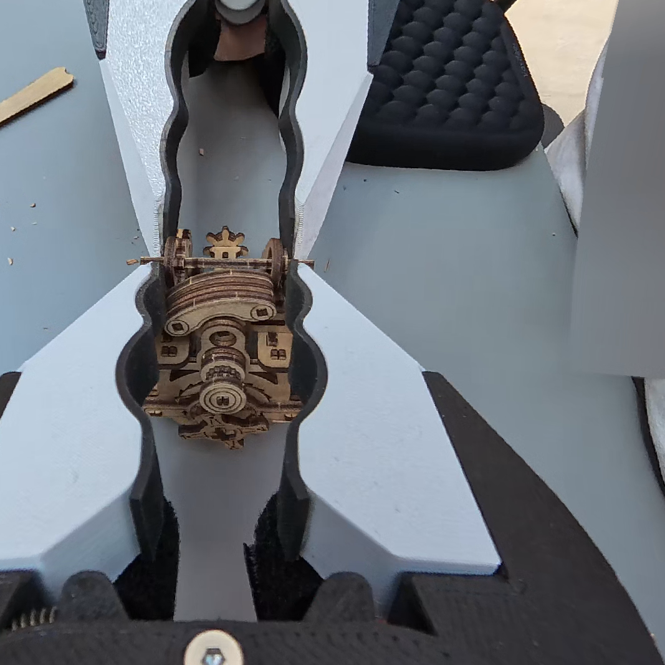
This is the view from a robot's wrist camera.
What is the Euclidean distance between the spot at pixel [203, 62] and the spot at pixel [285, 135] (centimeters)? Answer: 6.5 centimeters
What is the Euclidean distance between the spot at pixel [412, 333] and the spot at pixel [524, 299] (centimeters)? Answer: 8.1 centimeters
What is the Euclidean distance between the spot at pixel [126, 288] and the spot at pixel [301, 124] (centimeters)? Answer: 7.2 centimeters
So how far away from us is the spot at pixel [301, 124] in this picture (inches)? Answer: 5.7 inches
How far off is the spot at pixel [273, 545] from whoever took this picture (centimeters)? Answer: 18.7 centimeters
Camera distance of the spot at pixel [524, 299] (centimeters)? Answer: 29.8 centimeters
